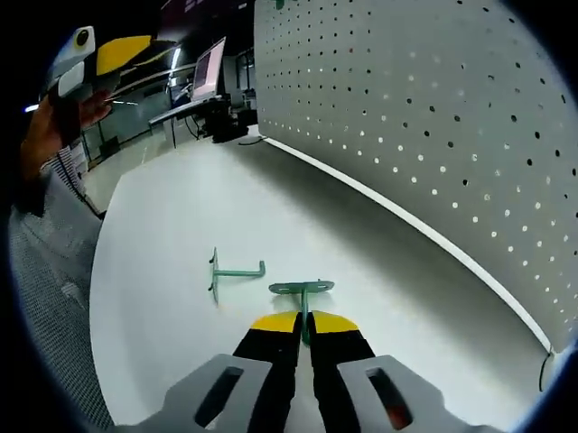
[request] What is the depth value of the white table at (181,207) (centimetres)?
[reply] 21.7
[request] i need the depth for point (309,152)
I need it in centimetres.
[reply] 29.7
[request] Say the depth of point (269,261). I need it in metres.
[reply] 0.158
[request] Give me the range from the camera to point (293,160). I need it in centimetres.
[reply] 31.7
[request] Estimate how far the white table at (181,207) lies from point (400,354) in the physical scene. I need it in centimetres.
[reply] 27.9
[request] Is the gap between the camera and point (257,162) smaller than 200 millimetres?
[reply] Nope.
